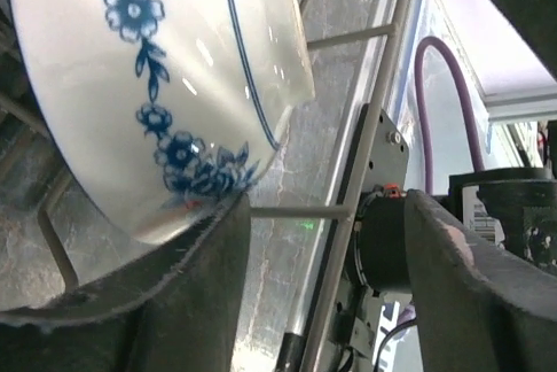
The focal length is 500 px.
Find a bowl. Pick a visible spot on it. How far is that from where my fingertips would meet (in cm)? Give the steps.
Where the fingertips would meet: pixel (324, 200), depth ≈ 14.9 cm
Bowl: pixel (159, 22), depth ≈ 10.8 cm
Ahead = object depth − fingertip depth = 10.8 − 14.9 = -4.1 cm
Right of the fingertips ≈ -3.5 cm
Down from the fingertips ≈ -4.4 cm
Distance = √(ahead² + right² + down²) = √((-4.1)² + (-3.5)² + (-4.4)²) = 7.0 cm
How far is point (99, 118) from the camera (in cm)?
10.6
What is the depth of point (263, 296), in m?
0.26
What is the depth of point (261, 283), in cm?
25.6
